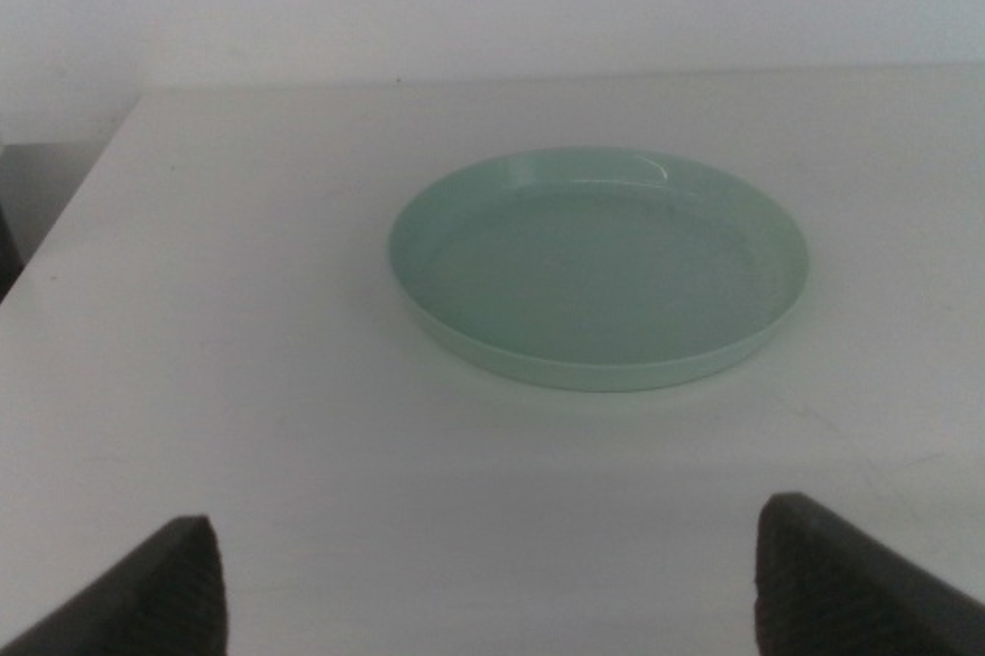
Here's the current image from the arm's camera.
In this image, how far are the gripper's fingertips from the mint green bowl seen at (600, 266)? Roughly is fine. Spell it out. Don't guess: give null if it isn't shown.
three hundred seven millimetres

